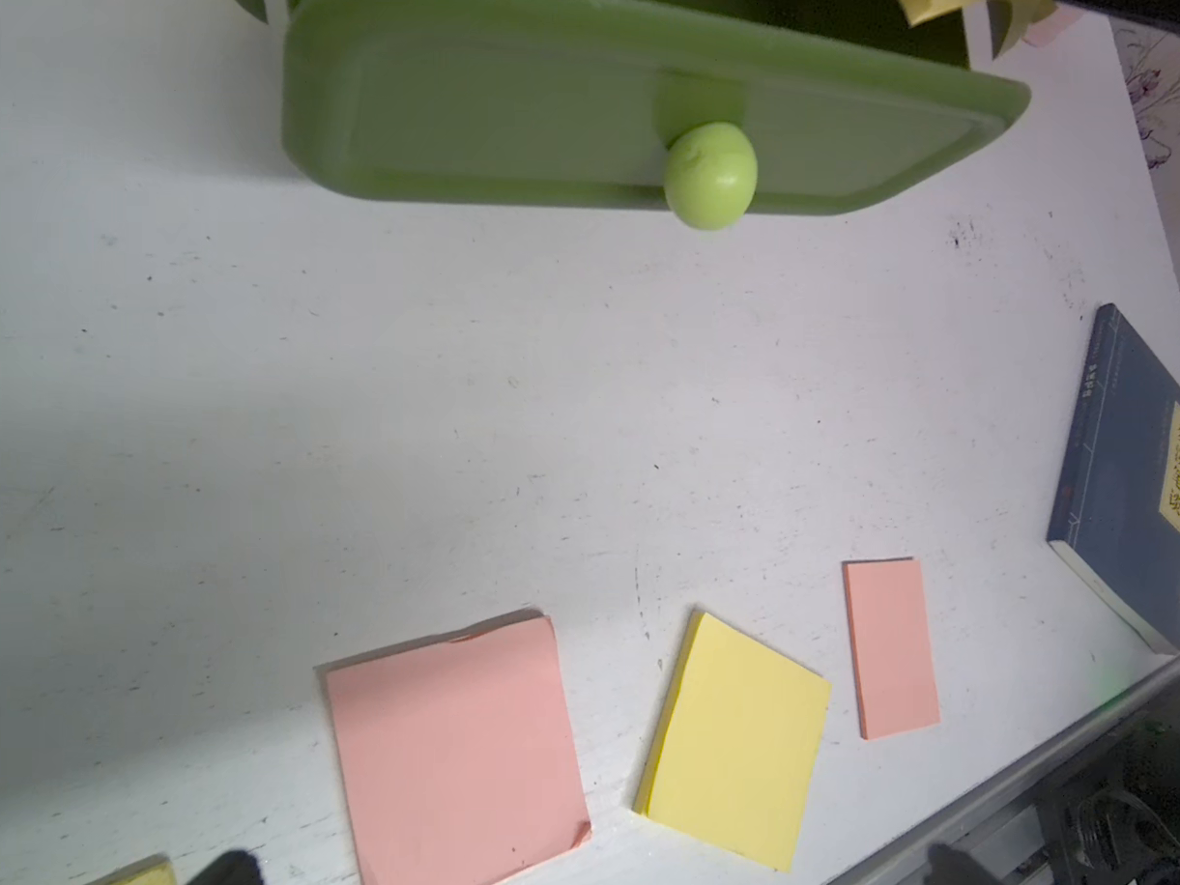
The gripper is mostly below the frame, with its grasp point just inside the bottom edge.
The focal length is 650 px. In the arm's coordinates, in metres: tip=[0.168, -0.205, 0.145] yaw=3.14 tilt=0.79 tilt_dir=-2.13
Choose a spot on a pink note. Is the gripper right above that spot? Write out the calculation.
Pink note: pixel (455, 738)
Where the gripper would land: (420, 752)
Error right in the image ≈ 0.011 m
Error up in the image ≈ 0.003 m
Image right, in the arm's axes = (cos(yaw), sin(yaw)) = (cos(3.14), sin(3.14)) = (-1.000, 0.002)
Image up, in the arm's axes = (-sin(yaw), cos(yaw)) = (-0.002, -1.000)
Move = error right × image right + error up × image up = 0.011 × (-1.000, 0.002) + 0.003 × (-0.002, -1.000) = (-0.011, -0.003) m
Target = tip + move = (0.168, -0.205) + (-0.011, -0.003) = (0.157, -0.208) m
Distance to move = √((-0.011)² + (-0.003)²) = 0.011 m
Lined up (within 0.02 m)? 0.011 < 0.02, so yes
